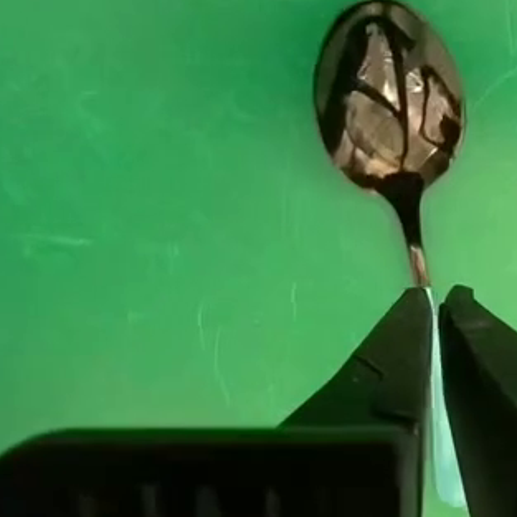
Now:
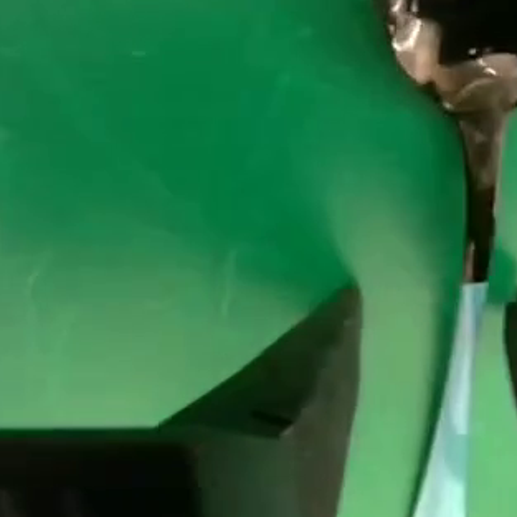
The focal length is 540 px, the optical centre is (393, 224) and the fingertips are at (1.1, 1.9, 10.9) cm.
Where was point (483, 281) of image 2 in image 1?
[427, 287]
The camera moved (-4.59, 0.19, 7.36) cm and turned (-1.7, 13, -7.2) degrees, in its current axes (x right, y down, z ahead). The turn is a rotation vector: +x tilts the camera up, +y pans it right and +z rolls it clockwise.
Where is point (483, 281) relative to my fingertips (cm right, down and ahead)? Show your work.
In image 1: (427, 287)
Lens distortion: small
Without the rotation = (427, 287) rotated by (1.7, -13, 7.2) degrees = (297, 268)
Parallax in x = 297 − 483 = -186 px
Pixels from centre = 297 − 393 = -96 px
Depth = (focal length × move right − pixels from centre × move ahead) / parallax = (540 × (-4.59) − (-96) × 7.36) / (-186) = (-2478.6 − (-706.56)) / (-186) = -1772.04 / (-186) = 9.5 cm
Right of the camera = (x − centre x) × depth / focal length = (483 − 393) × 9.5 / 540 = 1.6 cm
Down from the camera = (y − centre y) × depth / focal length = (281 − 224) × 9.5 / 540 = 1.0 cm
Offset = (right, down, depth) − fingertips = (1.6, 1.0, 9.5) − (1.1, 1.9, 10.9) = (0.5, -0.9, -1.4) cm
Between the fingers? maybe
